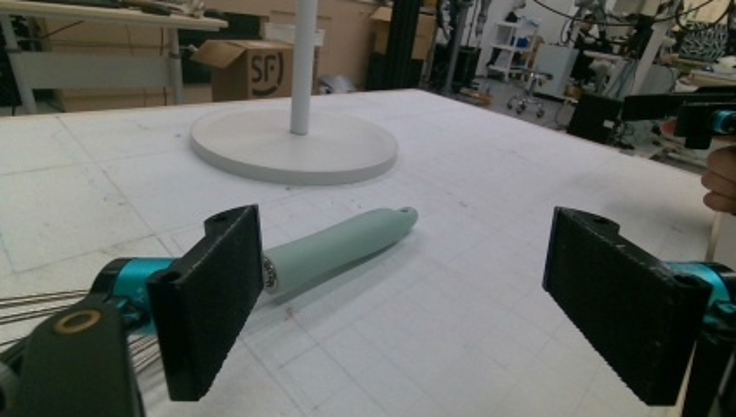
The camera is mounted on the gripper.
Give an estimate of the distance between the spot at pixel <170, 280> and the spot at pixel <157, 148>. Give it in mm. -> 322 millimetres
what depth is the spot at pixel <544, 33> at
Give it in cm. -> 473 centimetres
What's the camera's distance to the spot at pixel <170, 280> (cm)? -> 7 centimetres
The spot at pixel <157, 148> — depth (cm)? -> 34 centimetres
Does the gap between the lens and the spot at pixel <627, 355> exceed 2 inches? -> Yes
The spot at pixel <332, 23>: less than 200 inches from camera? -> Yes
